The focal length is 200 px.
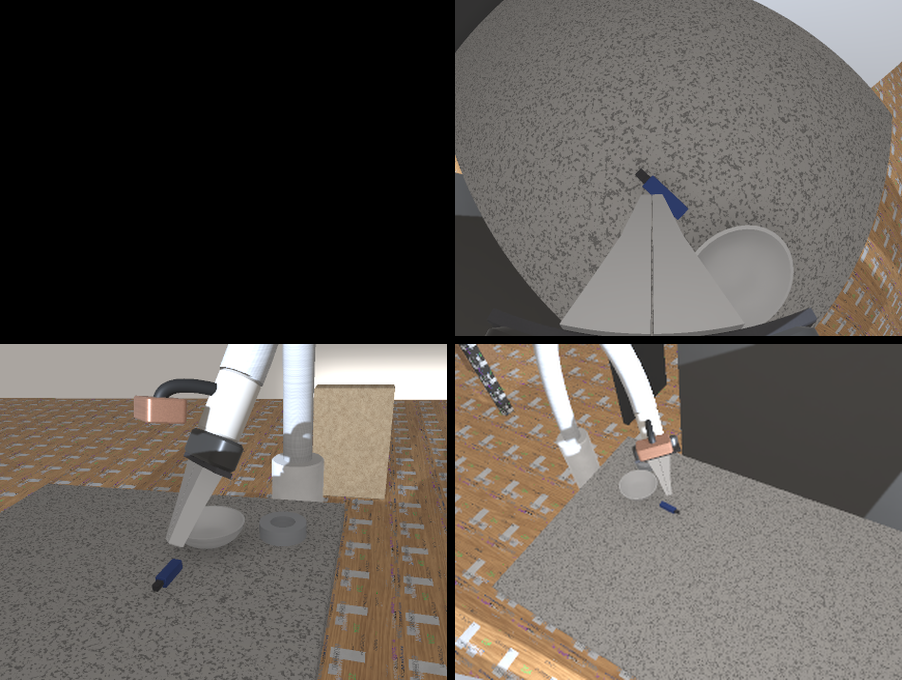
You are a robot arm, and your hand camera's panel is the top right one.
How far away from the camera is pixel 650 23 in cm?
22.2

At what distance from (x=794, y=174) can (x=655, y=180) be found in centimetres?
13.5

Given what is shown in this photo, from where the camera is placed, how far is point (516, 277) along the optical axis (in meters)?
0.42

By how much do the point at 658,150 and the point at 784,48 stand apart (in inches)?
8.69

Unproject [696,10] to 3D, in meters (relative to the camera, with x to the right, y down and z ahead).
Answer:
(0.036, -0.224, 0.228)

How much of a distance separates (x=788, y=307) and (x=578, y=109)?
30.5cm

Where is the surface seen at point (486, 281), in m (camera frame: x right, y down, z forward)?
(-0.513, 0.317, 0.301)

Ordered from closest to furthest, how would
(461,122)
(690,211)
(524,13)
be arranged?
1. (690,211)
2. (461,122)
3. (524,13)

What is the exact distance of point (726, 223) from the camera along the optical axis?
0.552 feet

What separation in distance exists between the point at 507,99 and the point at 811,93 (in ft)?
1.32

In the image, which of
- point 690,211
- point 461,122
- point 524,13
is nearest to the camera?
point 690,211

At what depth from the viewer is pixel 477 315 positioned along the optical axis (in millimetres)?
195

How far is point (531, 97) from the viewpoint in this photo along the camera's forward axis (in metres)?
0.20

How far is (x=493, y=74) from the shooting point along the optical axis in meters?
0.21

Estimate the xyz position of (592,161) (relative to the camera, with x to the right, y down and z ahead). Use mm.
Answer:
(-82, -7, 180)

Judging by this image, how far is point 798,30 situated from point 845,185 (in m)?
0.23

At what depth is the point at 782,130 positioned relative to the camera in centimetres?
18.8

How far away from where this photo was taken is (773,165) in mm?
180

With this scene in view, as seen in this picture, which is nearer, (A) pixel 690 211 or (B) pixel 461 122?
(A) pixel 690 211

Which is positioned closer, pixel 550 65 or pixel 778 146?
pixel 778 146

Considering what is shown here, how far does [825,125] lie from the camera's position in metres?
0.19

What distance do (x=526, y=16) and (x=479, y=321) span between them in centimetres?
70.4
